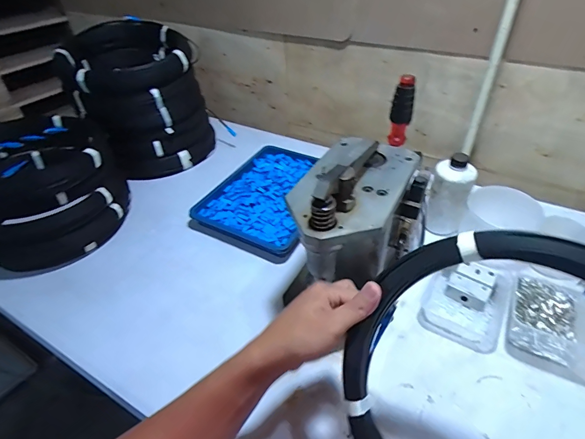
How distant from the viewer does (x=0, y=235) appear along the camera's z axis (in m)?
0.592

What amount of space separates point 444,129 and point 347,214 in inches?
24.00

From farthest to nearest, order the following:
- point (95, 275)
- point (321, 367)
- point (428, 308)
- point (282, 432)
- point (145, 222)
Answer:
point (145, 222) → point (95, 275) → point (428, 308) → point (321, 367) → point (282, 432)

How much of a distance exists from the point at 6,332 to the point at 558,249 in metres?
1.608

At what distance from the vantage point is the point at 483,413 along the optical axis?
0.477 m

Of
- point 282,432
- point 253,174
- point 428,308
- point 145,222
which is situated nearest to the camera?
point 282,432

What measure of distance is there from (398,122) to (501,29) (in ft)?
1.094

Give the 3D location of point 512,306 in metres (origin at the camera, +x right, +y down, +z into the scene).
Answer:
(0.352, 0.139, 0.578)

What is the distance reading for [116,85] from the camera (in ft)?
2.497

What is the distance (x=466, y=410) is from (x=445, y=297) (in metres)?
0.181

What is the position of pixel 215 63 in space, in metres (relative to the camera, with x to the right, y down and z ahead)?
(-0.233, -0.470, 1.089)

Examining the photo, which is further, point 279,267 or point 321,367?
point 279,267

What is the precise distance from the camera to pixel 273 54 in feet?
3.430

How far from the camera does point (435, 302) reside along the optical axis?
609mm

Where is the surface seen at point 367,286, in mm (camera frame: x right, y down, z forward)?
(72, 63, 343)

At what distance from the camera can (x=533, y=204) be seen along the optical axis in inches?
25.61

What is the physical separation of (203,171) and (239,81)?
39.1 cm

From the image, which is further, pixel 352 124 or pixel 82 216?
pixel 352 124

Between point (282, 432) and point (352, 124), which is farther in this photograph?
point (352, 124)

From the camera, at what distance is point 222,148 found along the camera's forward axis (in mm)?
992

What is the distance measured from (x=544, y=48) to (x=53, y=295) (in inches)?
41.71

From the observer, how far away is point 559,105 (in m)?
0.779

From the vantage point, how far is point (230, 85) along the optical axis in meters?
1.144
